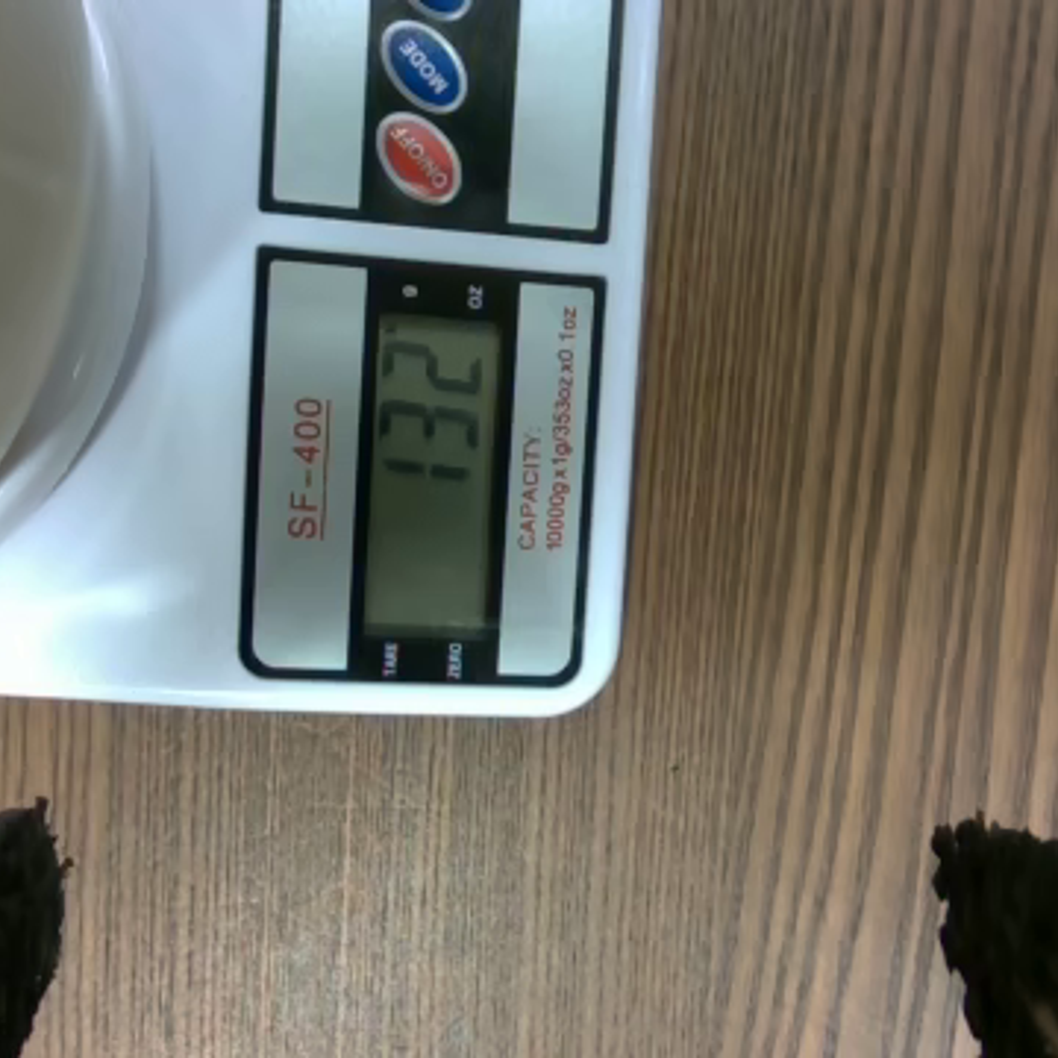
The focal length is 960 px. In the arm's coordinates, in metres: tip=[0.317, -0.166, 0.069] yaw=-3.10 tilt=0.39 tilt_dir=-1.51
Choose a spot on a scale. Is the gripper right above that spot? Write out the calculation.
Scale: pixel (324, 542)
Spot straight below the gripper: (525, 708)
Offset right in the picture ~ -0.032 m
Offset up in the picture ~ 0.027 m
Picture right, in the arm's axes = (cos(yaw), sin(yaw)) = (cos(-3.10), sin(-3.10)) = (-0.999, -0.042)
Picture up, in the arm's axes = (-sin(yaw), cos(yaw)) = (0.042, -0.999)
Move = offset right * picture right + offset up * picture up = -0.032 * (-0.999, -0.042) + 0.027 * (0.042, -0.999) = (0.033, -0.026) m
Goal = tip + move = (0.317, -0.166) + (0.033, -0.026) = (0.350, -0.192) m
Distance to move = sqrt(0.033**2 + (-0.026)**2) = 0.042 m
Lined up (within 0.02 m)? 0.042 >= 0.02, so no
